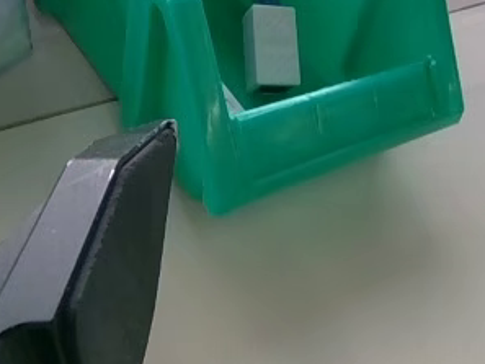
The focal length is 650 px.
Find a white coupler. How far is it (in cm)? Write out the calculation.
Pixel: (270, 48)
Endpoints: (269, 4), (273, 88)
Size in the image = sqrt((273 - 269)**2 + (88 - 4)**2) = 84 px
Actual size ~ 3.7 cm
Depth = focal length * actual size / size in the image = 650 * 3.7 / 84 = 28.6 cm
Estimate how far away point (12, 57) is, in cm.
26.0
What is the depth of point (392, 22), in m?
0.271
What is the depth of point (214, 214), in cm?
20.5
